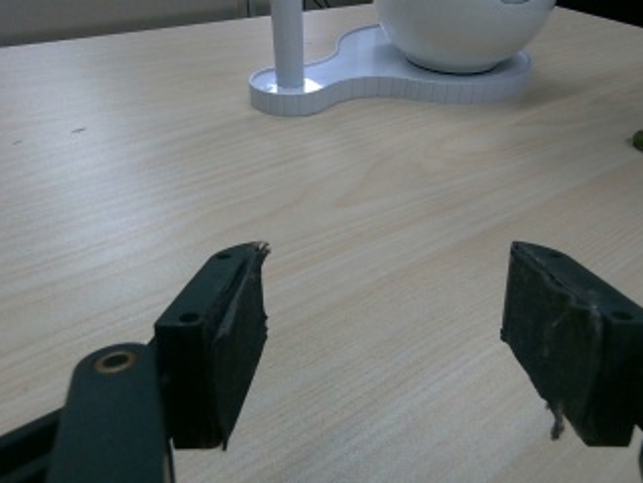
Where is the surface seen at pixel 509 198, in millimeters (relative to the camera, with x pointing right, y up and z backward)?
(100, 23, -225)

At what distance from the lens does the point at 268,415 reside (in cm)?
13.5

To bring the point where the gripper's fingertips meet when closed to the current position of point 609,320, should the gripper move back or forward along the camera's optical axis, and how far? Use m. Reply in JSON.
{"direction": "back", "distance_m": 0.048}

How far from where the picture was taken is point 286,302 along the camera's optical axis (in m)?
0.170

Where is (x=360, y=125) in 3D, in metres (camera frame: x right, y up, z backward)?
(0.026, 0.076, -0.287)

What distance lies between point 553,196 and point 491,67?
14.4 centimetres

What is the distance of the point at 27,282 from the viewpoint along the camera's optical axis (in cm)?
17.8

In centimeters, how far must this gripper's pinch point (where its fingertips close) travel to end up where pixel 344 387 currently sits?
5.0

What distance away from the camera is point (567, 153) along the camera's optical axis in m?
0.262

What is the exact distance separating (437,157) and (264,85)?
13.2 centimetres

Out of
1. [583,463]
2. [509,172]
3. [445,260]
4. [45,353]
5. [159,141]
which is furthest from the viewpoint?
[159,141]

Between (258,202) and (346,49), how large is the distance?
0.210 metres

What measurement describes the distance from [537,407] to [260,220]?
0.139 metres

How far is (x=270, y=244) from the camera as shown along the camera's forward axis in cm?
19.6

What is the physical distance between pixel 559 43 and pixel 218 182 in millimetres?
410

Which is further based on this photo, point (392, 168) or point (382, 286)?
point (392, 168)

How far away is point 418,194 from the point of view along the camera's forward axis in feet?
0.747

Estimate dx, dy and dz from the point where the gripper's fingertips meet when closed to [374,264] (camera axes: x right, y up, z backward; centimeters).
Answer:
(0.6, -0.2, -7.4)

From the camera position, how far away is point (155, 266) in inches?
7.26

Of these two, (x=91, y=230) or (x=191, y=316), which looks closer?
(x=191, y=316)

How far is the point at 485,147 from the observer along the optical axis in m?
0.267

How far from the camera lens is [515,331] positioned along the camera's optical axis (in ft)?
0.310

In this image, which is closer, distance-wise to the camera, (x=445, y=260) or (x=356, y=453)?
(x=356, y=453)

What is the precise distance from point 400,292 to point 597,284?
10.0cm

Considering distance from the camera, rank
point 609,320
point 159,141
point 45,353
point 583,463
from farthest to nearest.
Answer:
1. point 159,141
2. point 45,353
3. point 583,463
4. point 609,320

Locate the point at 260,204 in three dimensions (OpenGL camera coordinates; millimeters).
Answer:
(-30, 18, -219)

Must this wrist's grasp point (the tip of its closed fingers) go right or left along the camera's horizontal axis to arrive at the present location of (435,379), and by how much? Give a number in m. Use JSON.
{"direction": "right", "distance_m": 0.021}
